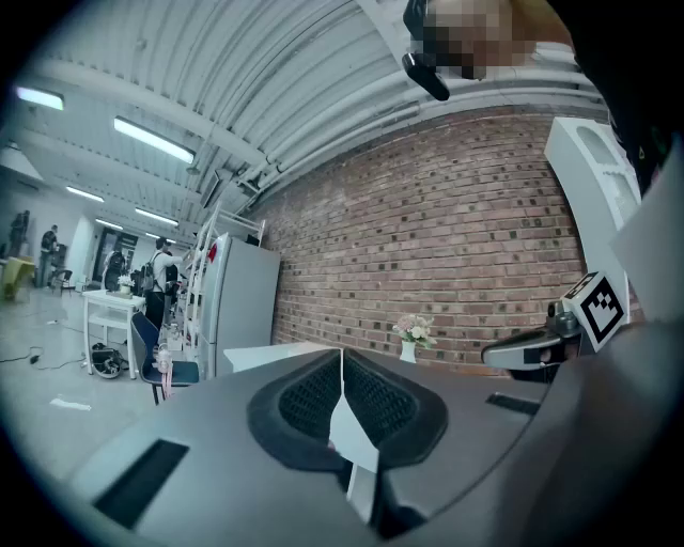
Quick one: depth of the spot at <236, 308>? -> 1180 millimeters
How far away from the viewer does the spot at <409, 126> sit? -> 1078 millimeters
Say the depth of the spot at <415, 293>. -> 851 millimeters
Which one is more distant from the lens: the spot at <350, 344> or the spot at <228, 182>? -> the spot at <228, 182>
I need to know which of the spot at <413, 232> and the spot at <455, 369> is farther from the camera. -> the spot at <413, 232>
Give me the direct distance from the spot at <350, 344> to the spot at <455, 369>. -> 641 millimeters
